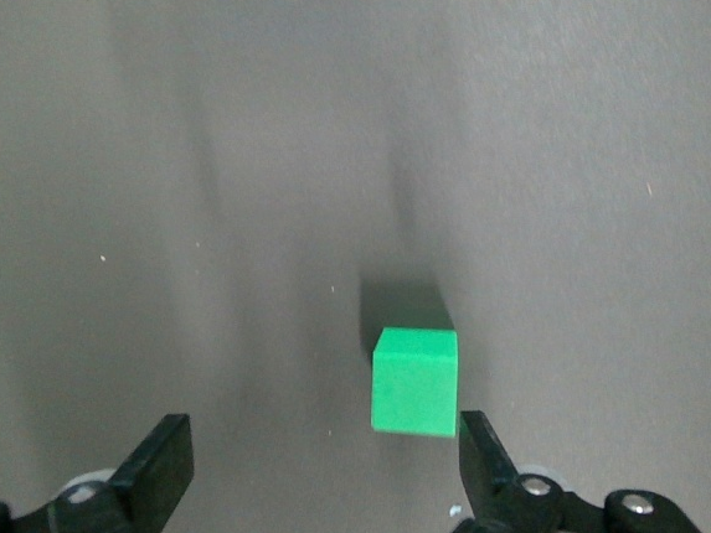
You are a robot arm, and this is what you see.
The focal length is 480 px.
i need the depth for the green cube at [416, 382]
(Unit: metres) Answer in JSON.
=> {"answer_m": 0.200}
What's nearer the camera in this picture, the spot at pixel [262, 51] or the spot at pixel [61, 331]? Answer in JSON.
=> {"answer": "spot at pixel [262, 51]"}
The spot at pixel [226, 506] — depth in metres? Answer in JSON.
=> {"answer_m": 0.264}
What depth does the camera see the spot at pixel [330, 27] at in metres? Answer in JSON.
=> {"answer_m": 0.212}
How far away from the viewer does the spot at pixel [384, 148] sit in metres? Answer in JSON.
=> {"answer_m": 0.218}
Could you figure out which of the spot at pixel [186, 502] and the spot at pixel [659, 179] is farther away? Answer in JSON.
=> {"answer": "spot at pixel [186, 502]"}
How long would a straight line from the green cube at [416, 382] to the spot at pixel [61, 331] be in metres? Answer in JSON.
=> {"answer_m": 0.198}
